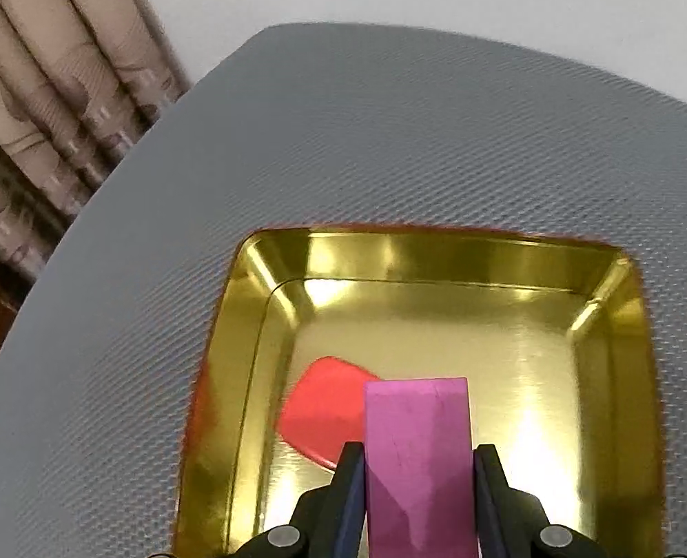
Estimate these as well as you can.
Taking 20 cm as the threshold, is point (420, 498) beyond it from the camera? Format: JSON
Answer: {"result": false}
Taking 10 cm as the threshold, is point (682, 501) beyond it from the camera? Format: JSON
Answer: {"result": true}
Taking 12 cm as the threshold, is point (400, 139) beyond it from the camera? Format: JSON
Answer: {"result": true}
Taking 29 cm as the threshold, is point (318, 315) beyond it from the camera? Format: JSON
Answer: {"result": false}
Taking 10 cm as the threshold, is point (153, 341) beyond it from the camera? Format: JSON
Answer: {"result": true}
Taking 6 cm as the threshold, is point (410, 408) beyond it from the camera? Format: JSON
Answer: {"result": true}
